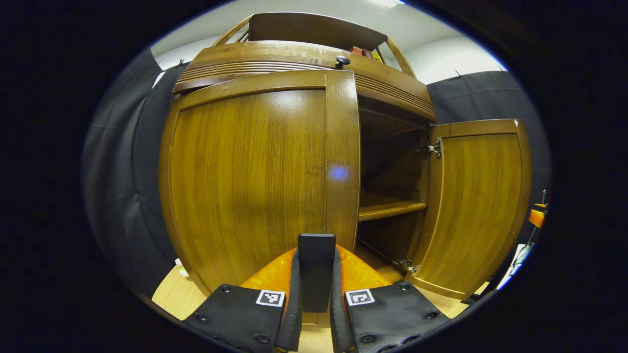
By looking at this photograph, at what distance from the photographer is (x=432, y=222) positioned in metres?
0.30

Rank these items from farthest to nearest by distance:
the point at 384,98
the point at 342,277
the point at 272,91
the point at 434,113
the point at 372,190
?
the point at 372,190 → the point at 434,113 → the point at 384,98 → the point at 272,91 → the point at 342,277

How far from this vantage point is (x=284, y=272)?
0.10 meters

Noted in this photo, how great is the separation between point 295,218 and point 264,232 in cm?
4.5

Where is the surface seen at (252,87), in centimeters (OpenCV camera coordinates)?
(-7.3, -12.7, 15.1)

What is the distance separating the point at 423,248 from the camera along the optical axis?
310mm

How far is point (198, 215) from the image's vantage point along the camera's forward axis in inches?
6.67

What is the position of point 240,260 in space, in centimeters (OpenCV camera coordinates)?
(-10.0, 12.9, 17.3)

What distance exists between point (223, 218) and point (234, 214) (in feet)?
0.06

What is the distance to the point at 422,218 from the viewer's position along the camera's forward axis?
1.095 ft

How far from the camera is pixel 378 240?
0.52 metres

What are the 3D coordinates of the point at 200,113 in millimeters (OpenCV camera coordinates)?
(-156, -101, 159)

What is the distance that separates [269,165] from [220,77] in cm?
18.0

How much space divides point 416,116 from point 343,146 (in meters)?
0.27

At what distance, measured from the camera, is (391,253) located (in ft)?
1.44

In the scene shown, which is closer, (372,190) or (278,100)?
(278,100)

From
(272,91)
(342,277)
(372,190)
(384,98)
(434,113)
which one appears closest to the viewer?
(342,277)

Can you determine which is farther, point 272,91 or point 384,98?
point 384,98

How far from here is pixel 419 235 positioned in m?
0.34

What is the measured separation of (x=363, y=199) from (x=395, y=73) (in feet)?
1.29

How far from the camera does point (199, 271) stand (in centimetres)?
17.9

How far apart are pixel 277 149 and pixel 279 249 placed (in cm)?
13.2
